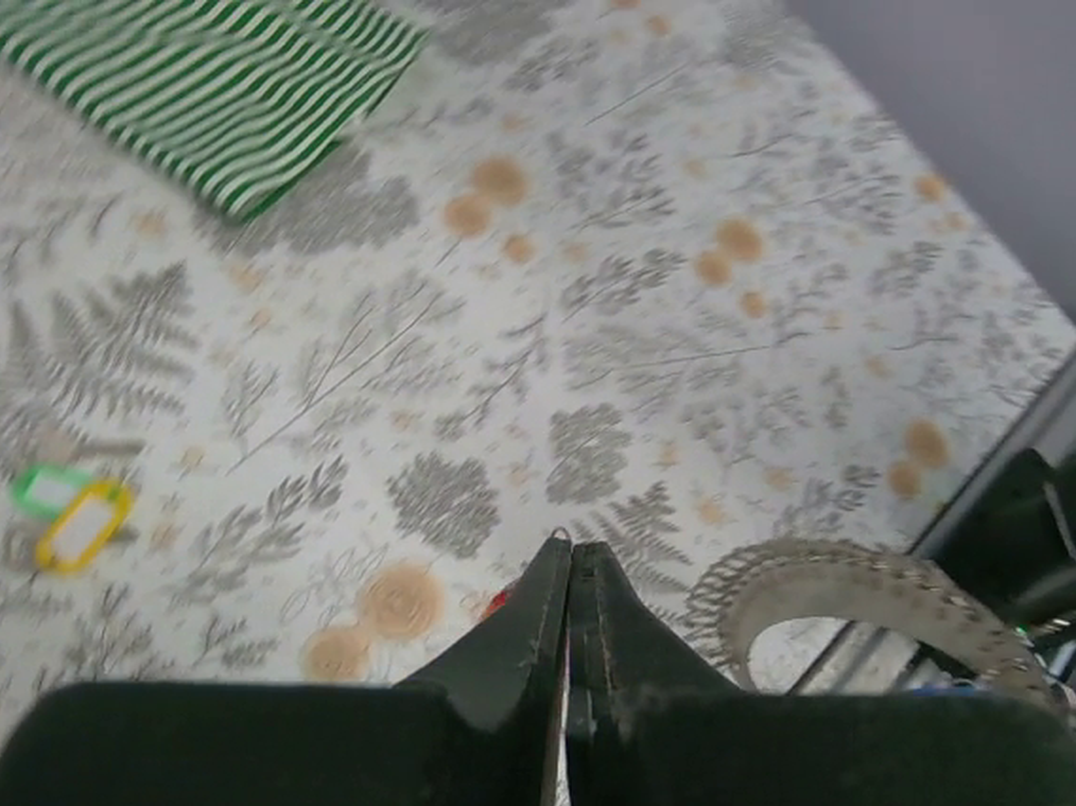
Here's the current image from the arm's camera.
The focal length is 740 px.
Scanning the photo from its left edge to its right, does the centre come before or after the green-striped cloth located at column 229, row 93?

After

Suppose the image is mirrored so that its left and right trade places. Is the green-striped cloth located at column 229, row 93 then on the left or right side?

Right

